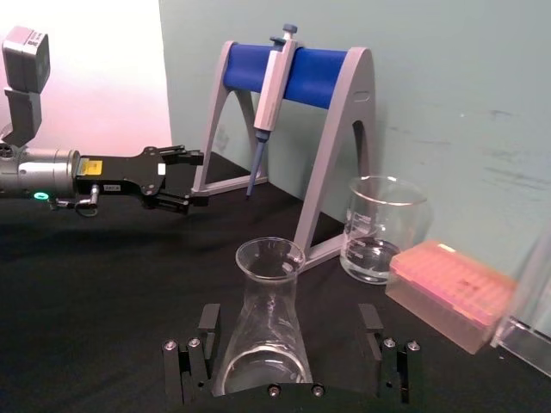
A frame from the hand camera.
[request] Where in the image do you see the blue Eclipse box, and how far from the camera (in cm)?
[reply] No blue Eclipse box visible.
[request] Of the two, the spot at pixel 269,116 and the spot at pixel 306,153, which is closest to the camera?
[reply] spot at pixel 269,116
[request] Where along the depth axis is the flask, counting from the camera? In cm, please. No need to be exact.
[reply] 21
